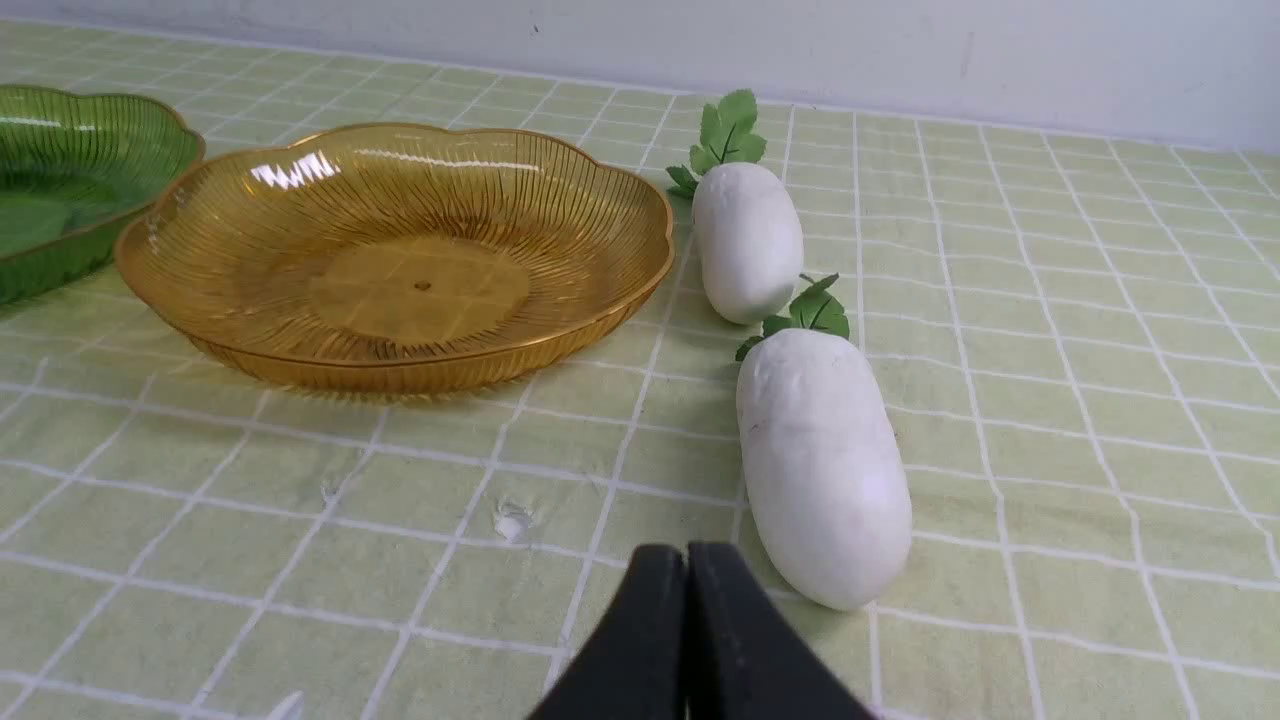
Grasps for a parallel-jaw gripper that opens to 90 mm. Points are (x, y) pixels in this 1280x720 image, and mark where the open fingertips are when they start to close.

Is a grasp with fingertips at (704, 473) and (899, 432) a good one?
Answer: Yes

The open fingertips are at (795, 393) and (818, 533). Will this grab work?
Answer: No

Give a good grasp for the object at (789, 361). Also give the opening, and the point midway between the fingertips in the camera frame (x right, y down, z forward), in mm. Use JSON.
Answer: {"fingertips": [[711, 471], [910, 474]], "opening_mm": 74, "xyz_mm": [56, 35, 331]}

